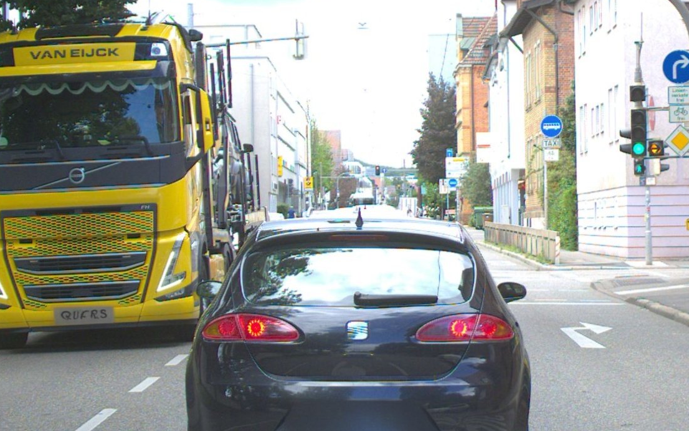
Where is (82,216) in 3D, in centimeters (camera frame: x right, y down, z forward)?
(-294, 1, 2411)

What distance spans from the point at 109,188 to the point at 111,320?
147 centimetres

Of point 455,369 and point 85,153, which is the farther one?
point 85,153

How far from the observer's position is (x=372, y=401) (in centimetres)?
992

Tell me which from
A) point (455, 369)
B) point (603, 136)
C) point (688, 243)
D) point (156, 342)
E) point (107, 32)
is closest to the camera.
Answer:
point (455, 369)

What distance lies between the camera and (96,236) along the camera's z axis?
2403cm

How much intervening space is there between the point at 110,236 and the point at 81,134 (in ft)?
8.20

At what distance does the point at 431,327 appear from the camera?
1002cm

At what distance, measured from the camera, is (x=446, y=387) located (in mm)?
10024

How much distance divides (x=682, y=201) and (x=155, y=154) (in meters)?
29.6

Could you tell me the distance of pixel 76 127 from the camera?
26049 millimetres

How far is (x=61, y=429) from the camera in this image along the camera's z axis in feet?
50.5

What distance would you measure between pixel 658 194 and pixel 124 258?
29.6 metres

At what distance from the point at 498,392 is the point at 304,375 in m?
0.92

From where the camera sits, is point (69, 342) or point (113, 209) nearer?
point (113, 209)

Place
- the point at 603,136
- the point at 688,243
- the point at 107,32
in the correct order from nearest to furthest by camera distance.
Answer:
the point at 107,32
the point at 688,243
the point at 603,136

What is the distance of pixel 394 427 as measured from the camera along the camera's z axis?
9.98 meters

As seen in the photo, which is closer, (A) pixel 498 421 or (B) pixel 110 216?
(A) pixel 498 421

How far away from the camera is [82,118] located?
26121 millimetres

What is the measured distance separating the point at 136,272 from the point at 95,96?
6.65 ft

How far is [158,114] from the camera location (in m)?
26.1

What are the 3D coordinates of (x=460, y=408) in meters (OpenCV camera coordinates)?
(0.54, 0.90, 9.95)

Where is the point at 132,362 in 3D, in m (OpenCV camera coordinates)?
(-2.19, 1.50, 22.15)
